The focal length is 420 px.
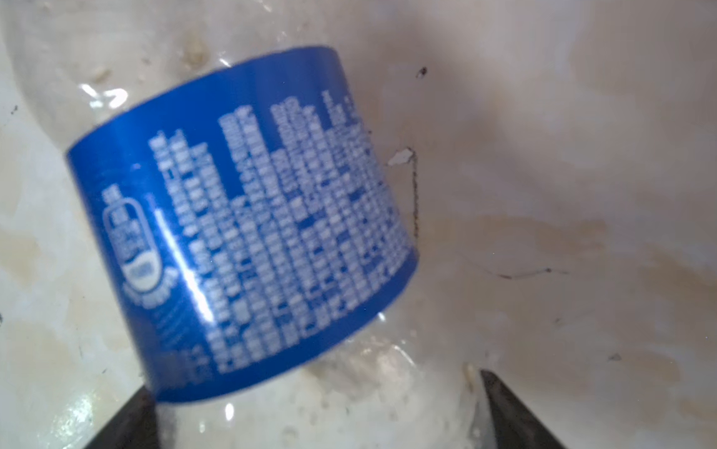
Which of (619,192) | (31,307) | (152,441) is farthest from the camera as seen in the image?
(31,307)

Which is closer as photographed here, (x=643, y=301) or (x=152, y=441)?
(x=152, y=441)

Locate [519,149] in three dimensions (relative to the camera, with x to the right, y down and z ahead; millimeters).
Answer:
(40, -18, 108)

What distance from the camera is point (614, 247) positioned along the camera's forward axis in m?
0.11

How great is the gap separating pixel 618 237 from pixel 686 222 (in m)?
0.01

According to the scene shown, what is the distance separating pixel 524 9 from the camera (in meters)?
0.10

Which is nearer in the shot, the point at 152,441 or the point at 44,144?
the point at 152,441

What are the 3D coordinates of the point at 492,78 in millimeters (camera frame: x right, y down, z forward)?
(33, -35, 104)

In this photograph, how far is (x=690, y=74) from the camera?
0.329 feet

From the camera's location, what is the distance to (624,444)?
0.411ft

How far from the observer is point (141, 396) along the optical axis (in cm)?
8.8

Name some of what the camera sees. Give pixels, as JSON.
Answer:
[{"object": "clear blue-labelled bottle", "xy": [242, 204]}]

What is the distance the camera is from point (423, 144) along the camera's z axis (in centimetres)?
11.0

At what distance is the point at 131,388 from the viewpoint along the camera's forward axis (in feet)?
0.46

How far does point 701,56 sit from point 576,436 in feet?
0.31

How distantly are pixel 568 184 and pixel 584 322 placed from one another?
3.4 cm

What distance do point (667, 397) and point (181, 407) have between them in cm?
11.8

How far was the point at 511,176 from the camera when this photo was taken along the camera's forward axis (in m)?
0.11
